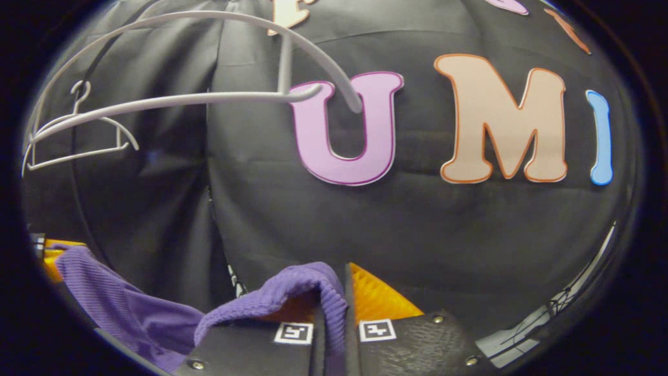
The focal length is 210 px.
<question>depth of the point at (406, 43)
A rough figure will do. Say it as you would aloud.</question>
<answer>thirty-five centimetres</answer>
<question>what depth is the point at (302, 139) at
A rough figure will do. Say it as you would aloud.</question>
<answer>fifty-two centimetres</answer>
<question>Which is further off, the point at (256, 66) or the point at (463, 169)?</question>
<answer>the point at (256, 66)</answer>
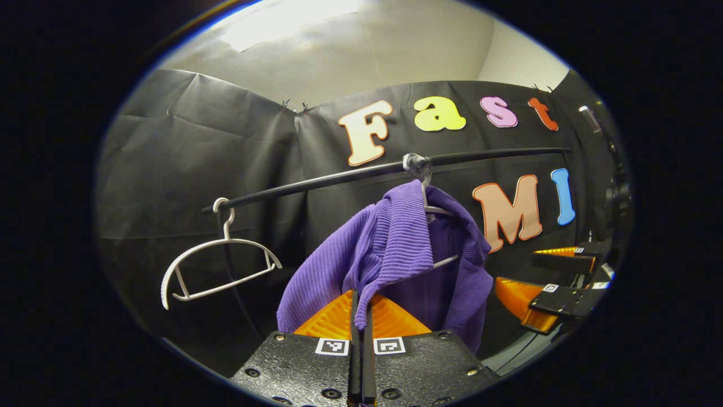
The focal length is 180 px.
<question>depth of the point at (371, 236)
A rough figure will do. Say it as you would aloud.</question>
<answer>fifteen centimetres</answer>
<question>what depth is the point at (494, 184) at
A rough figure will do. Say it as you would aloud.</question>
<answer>fifty-four centimetres</answer>
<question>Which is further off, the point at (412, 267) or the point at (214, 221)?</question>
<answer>the point at (214, 221)</answer>
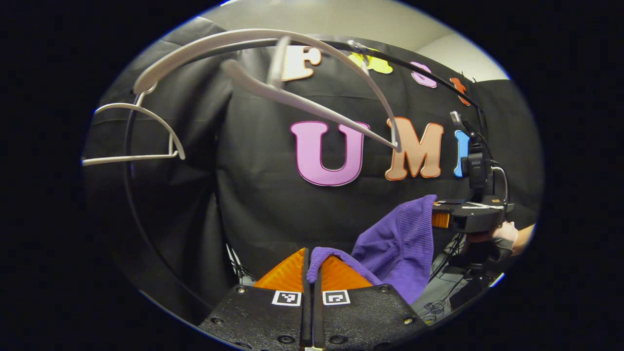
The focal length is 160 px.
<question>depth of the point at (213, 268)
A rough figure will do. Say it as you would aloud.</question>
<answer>forty-eight centimetres</answer>
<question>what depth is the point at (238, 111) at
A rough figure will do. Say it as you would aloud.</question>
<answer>fifty-seven centimetres</answer>
